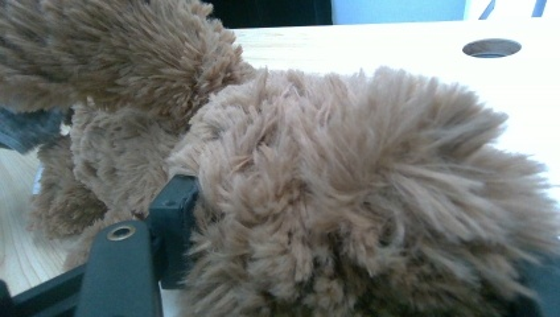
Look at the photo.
Of the spot at <25, 243> and the spot at <433, 165>, the camera is closer to the spot at <433, 165>.
The estimated depth of the spot at <62, 217> from the camera is 0.214 meters.
The camera sees the spot at <375, 202> at a depth of 0.060 meters.
The estimated distance from the spot at <53, 181> to the spot at <25, 243> is 0.069 meters.
